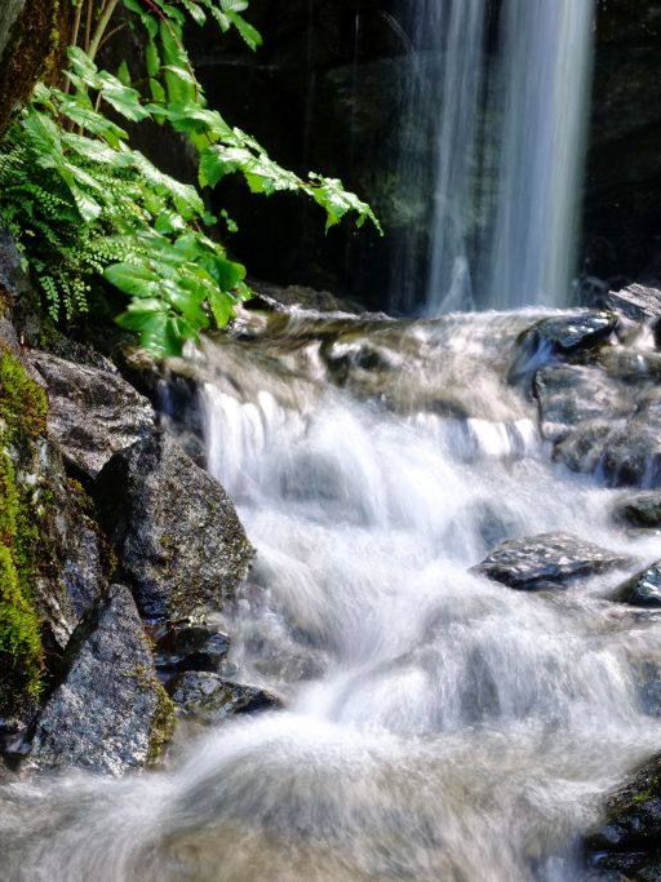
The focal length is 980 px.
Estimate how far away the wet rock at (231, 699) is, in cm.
333.2
